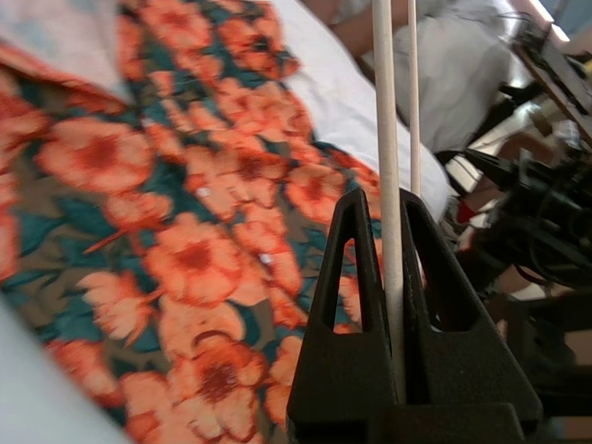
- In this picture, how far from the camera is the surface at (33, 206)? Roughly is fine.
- approx. 0.41 meters
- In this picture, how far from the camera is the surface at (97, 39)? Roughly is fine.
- approx. 0.54 meters
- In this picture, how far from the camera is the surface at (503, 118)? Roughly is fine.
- approx. 1.39 meters
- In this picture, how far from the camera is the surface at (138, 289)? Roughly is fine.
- approx. 0.42 meters
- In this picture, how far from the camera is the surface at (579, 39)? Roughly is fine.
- approx. 3.29 meters
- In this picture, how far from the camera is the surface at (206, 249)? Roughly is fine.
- approx. 0.48 meters
